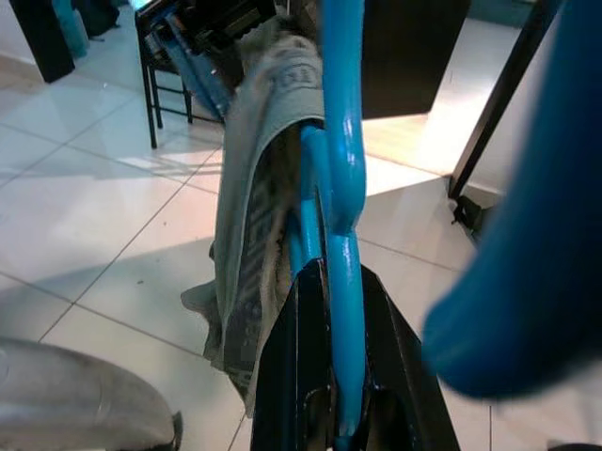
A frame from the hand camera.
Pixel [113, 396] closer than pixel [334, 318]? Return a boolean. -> False
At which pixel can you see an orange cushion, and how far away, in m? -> Not found.
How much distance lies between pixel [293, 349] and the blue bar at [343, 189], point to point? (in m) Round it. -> 0.03
